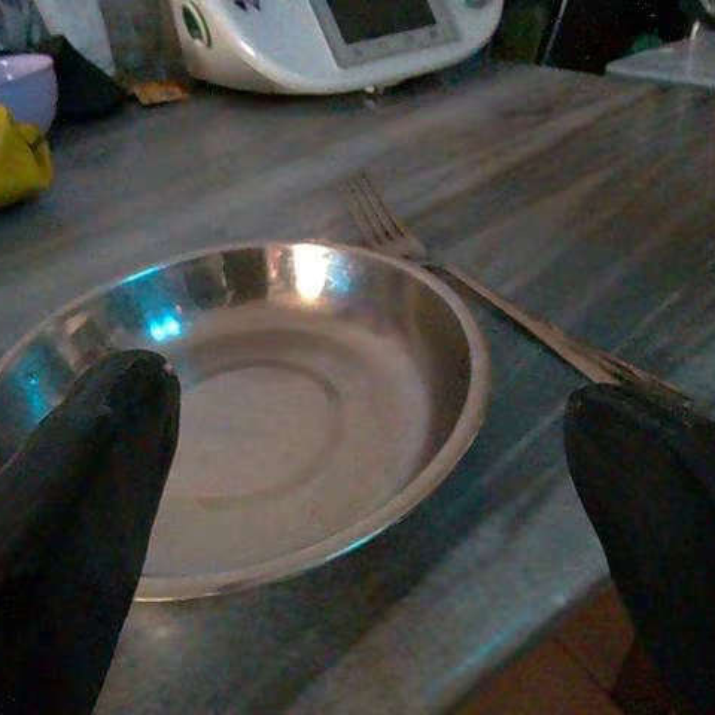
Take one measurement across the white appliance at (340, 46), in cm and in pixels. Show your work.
Actual size ≈ 25.9 cm
Edge pixels: (182, 46), (480, 46)
Apparent size = 480 - 182 = 298 px
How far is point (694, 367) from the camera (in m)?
0.20
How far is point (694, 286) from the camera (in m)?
0.24
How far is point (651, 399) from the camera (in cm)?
8.5
